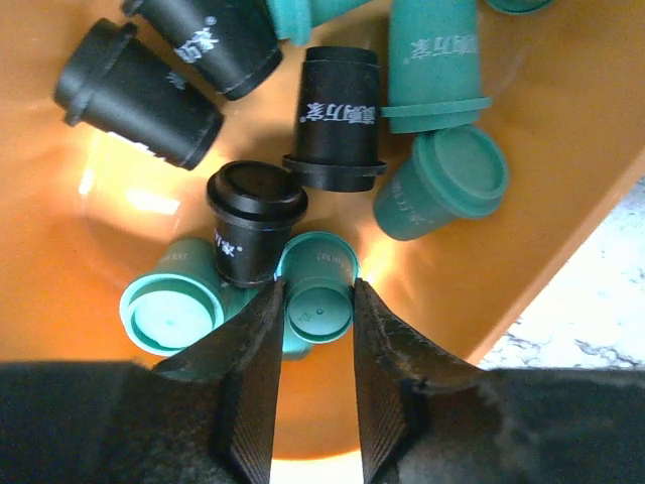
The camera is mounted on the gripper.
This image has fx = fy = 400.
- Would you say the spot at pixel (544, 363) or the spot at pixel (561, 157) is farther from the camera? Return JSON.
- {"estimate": "spot at pixel (544, 363)"}
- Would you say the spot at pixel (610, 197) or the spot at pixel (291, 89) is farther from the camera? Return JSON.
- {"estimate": "spot at pixel (291, 89)"}
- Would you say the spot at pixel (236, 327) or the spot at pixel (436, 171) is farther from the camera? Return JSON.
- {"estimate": "spot at pixel (436, 171)"}
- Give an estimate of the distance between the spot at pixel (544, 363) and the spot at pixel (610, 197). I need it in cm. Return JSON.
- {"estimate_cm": 16.2}
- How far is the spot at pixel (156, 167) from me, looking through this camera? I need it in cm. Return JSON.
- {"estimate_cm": 15.4}
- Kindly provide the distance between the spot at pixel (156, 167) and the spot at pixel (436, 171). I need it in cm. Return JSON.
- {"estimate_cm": 10.5}
